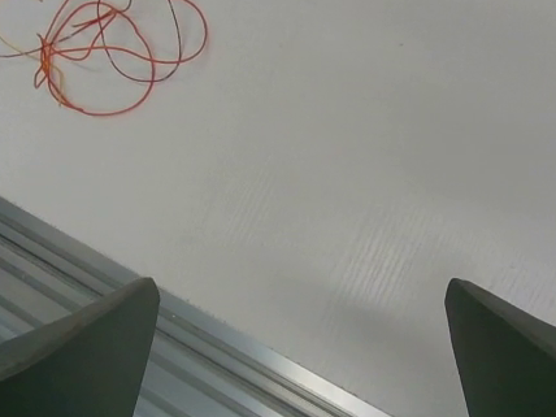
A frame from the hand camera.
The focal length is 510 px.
The range from the camera to point (339,13) is 41.9 cm.
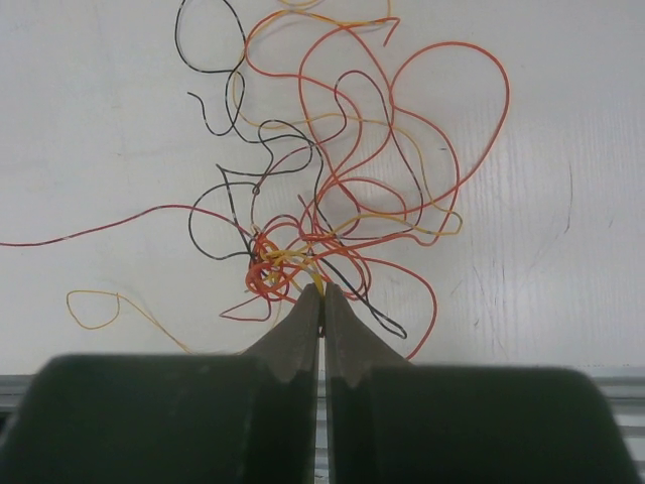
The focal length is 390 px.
The range from the camera to point (410,331) is 34.4 cm.
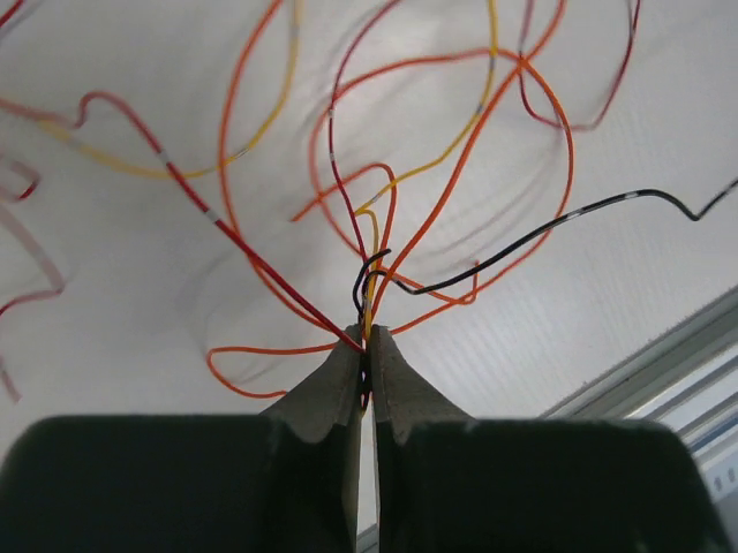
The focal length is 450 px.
The range from the camera to point (708,213) is 21.7 cm.
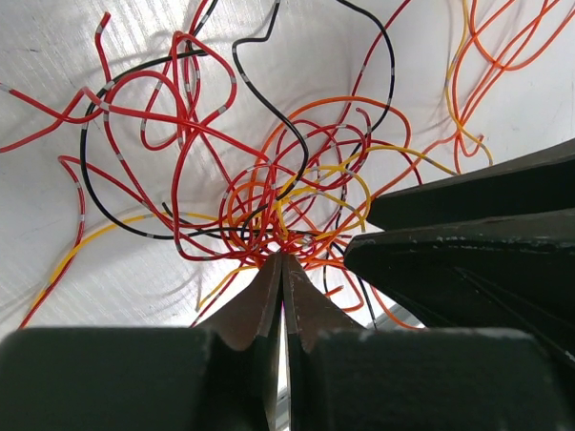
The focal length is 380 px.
The range from the camera to point (214,236) is 17.1 cm.
